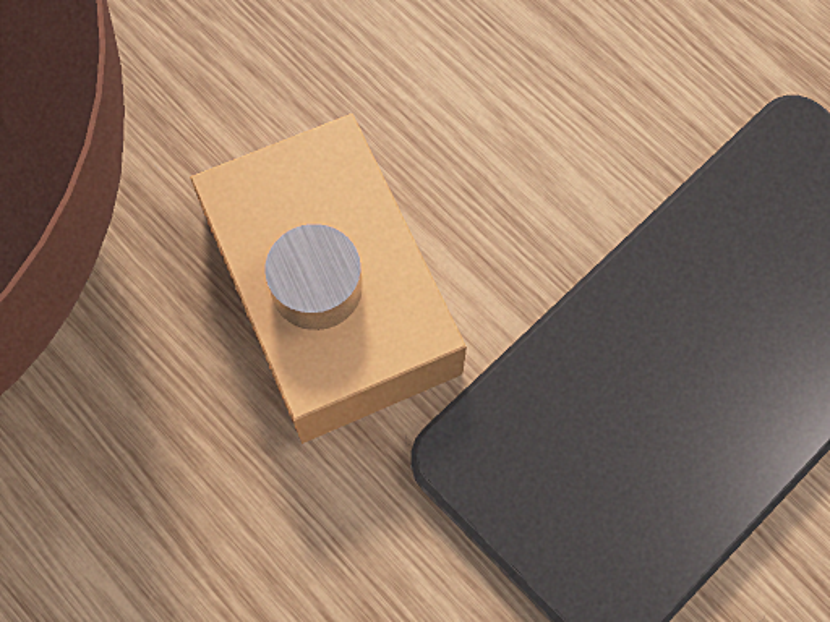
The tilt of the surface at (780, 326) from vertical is 90 deg.
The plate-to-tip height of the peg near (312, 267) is 1.3 cm.
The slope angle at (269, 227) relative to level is 0 deg.
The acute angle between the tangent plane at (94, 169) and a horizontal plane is 88 deg.
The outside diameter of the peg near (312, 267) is 2.3 cm.
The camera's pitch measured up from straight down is 20 deg.
